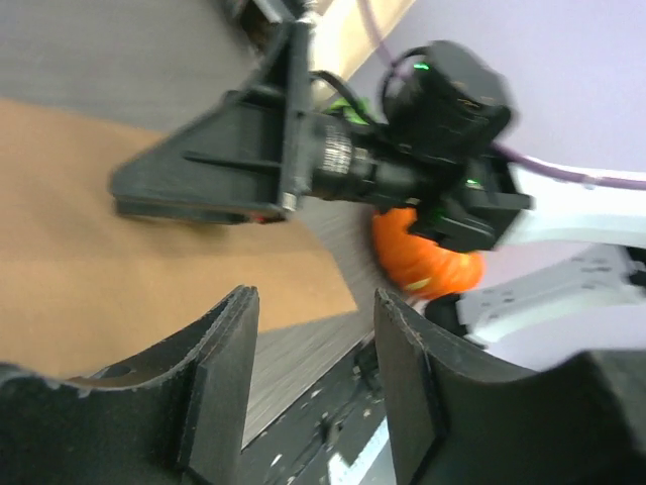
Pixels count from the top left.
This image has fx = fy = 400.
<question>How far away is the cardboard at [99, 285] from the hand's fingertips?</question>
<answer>13.7 cm</answer>
